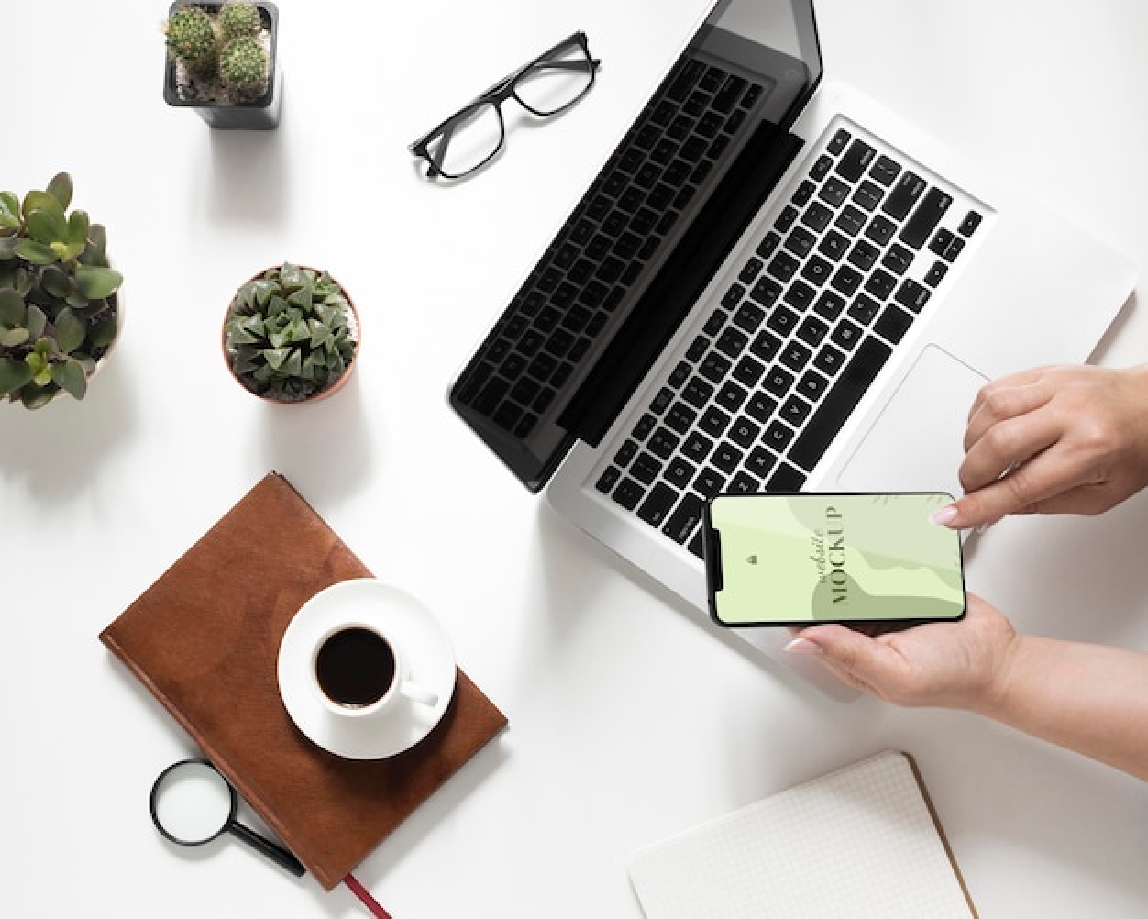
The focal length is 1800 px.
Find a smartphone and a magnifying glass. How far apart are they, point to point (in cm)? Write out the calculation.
Smartphone: at (831, 558), depth ≈ 104.8 cm
Magnifying glass: at (206, 811), depth ≈ 112.8 cm
Difference across the image ≈ 41.5 cm
Depth difference = 112.8 - 104.8 = 8.0 cm
Total distance = sqrt(difference across the image^2 + depth difference^2) = sqrt(41.5^2 + 8.0^2) = 42.3 cm
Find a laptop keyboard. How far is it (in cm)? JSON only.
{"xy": [794, 338], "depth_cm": 112.4}
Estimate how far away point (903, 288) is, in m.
1.13
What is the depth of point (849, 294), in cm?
112.7
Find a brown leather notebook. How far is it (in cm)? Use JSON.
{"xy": [239, 683], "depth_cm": 112.0}
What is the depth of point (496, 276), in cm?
115.1
